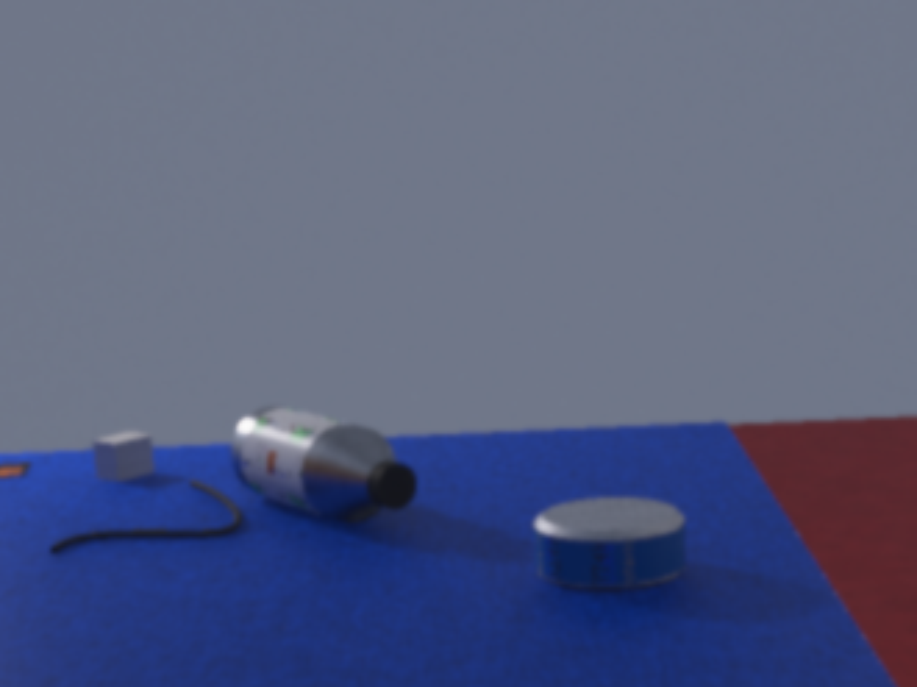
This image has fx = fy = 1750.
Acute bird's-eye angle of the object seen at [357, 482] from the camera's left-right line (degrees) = 55
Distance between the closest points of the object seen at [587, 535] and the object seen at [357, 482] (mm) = 122
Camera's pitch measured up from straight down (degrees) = 82
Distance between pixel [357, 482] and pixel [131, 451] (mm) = 276
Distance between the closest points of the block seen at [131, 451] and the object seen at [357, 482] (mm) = 131
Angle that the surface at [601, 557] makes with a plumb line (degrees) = 0
